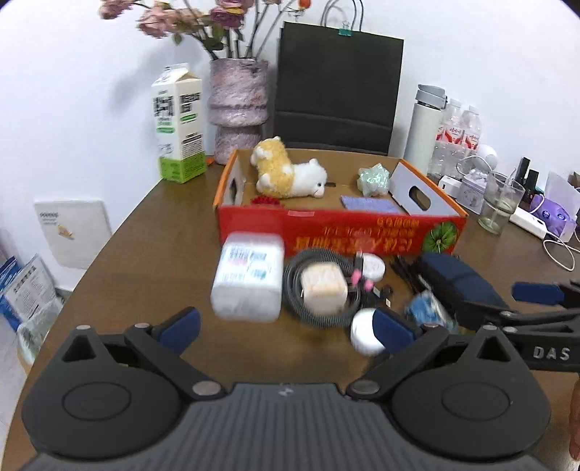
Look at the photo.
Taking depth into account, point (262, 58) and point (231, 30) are 15.3 centimeters apart.
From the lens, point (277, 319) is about 25.2 centimeters away.
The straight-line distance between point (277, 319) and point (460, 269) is 21.2 centimeters.
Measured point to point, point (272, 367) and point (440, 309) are 18.0 centimeters apart.
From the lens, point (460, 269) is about 26.2 centimeters away.
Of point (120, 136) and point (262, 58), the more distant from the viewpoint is point (120, 136).
